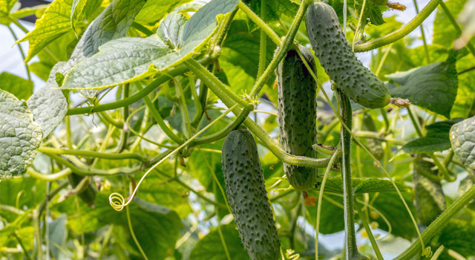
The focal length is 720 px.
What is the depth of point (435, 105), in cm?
70.3
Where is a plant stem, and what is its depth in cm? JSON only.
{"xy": [159, 117], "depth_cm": 62.7}
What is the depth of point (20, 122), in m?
0.534
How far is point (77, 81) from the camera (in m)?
0.465
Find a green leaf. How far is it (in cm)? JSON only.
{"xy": [362, 185], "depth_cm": 60.8}
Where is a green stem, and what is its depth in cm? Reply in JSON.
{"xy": [93, 154], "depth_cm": 66.7}
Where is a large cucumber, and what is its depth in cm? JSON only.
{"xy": [297, 114], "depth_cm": 53.9}
